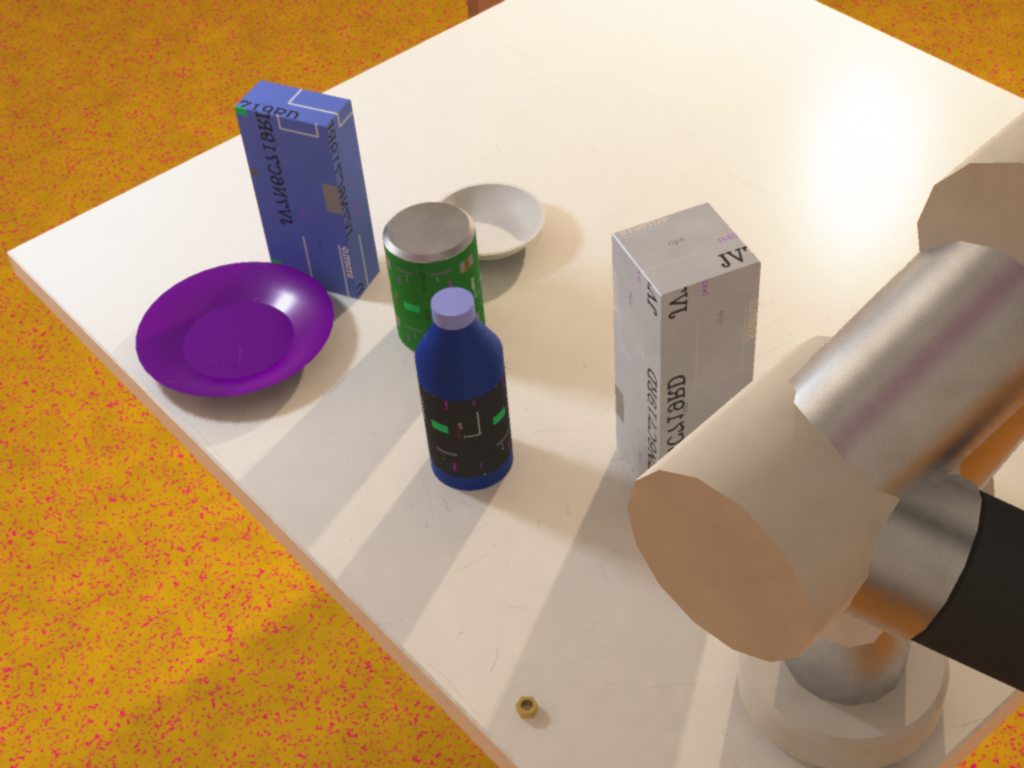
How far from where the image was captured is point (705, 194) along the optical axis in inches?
53.22

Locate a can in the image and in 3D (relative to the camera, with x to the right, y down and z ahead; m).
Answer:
(429,263), at (-0.064, -0.094, 1.146)

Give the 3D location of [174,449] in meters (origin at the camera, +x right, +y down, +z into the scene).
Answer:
(-0.525, 0.102, 2.297)

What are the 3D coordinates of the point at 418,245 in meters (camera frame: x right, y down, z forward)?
(-0.073, -0.108, 1.154)

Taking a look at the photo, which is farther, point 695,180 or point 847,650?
point 695,180

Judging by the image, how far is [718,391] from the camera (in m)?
1.026

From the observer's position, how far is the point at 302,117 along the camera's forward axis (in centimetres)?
116.3

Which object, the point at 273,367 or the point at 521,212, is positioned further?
the point at 521,212

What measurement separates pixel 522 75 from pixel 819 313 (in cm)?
45.2

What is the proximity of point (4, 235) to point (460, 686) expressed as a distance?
6.538 feet

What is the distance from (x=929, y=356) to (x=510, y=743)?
46.4 cm

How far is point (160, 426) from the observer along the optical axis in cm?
233.4

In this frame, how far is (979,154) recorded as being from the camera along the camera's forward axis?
59.2 cm

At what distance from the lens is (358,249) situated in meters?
1.256

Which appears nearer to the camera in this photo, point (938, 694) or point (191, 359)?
point (938, 694)

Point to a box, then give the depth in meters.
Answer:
(679, 328), 0.967 meters

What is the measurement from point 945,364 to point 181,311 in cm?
81.0

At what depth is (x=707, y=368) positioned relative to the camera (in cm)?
100.5

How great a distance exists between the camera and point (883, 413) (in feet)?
2.006
